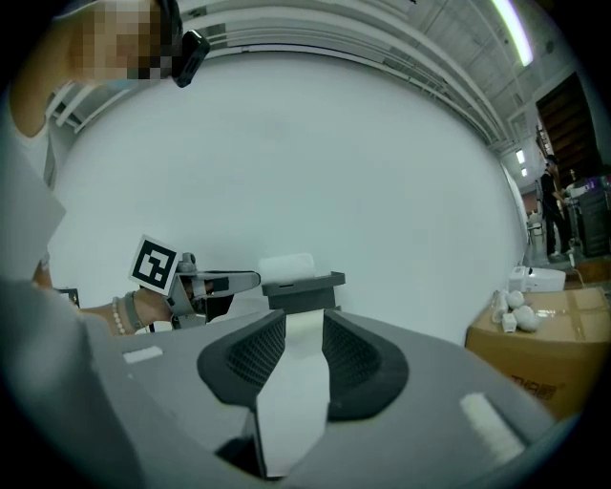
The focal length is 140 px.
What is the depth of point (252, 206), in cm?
36.9
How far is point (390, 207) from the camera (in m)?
0.44
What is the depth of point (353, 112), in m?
0.50
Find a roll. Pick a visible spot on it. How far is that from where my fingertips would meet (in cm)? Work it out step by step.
Where the fingertips would meet: pixel (295, 309), depth ≈ 10.7 cm
Roll: pixel (286, 265), depth ≈ 27.1 cm
Forward = object depth - fingertip depth = 27.1 - 10.7 = 16.4 cm
Right of the fingertips ≈ -2.7 cm
Down from the fingertips ≈ -0.6 cm
Total distance = sqrt(forward^2 + right^2 + down^2) = sqrt(16.4^2 + (-2.7)^2 + (-0.6)^2) = 16.6 cm
